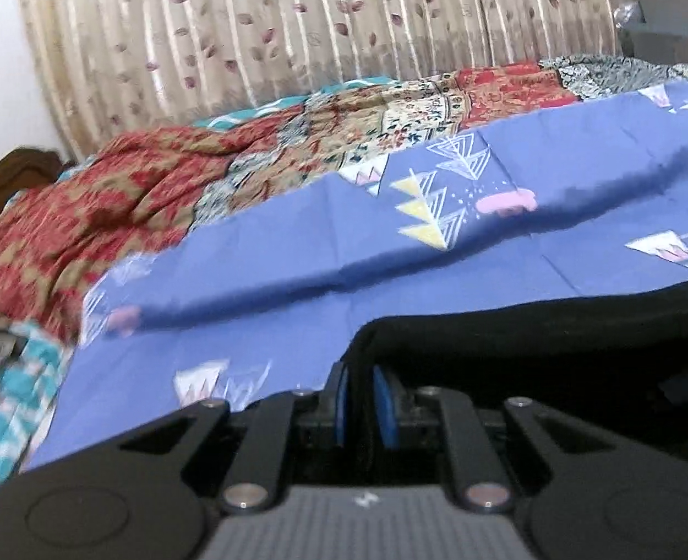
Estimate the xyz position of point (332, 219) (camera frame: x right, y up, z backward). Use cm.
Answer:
(-1.7, 8.5, -57.3)

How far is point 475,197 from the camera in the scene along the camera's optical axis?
522mm

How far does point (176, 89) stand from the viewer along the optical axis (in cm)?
114.5

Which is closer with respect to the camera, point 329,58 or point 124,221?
point 124,221

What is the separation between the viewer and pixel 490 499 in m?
0.056

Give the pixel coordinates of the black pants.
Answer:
[604,322]

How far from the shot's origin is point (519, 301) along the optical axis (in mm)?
420

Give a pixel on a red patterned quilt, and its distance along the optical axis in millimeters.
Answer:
(98, 212), 729 millimeters

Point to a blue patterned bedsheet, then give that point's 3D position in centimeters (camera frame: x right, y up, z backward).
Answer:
[301,251], at (-5.8, 4.0, -56.2)

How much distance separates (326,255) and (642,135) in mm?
546

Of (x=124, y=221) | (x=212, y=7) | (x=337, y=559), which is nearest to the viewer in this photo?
(x=337, y=559)

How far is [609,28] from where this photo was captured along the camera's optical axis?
0.987 meters

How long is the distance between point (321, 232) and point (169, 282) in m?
0.261

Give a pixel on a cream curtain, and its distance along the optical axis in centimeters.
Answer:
(274, 3), 101.0 centimeters

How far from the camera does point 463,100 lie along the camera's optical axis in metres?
0.742

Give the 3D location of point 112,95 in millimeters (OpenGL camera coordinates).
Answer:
(-794, 617, -1128)

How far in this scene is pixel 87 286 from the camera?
0.661m

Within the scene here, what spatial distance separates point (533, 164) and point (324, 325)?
1.206 feet

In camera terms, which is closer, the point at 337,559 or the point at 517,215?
the point at 337,559

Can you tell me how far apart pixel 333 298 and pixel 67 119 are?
1.281 meters

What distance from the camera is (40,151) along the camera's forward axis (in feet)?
3.392
